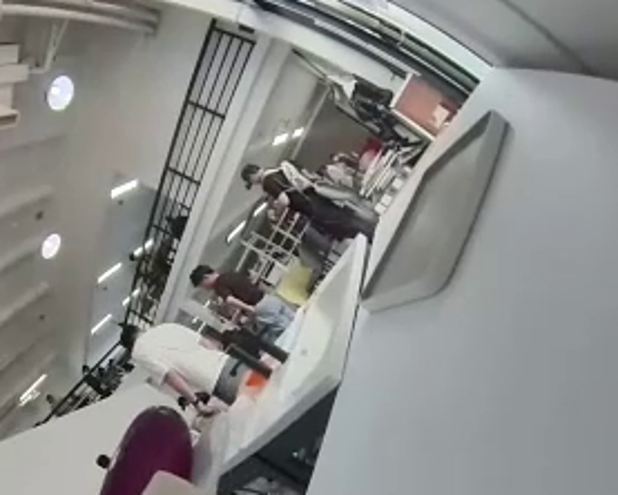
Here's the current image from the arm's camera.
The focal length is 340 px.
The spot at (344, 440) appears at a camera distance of 45 centimeters.
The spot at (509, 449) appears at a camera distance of 23 centimeters.
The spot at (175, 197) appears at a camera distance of 576 centimeters.
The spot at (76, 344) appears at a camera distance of 566 centimeters.
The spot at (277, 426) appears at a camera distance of 70 centimeters.
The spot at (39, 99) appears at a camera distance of 395 centimeters.
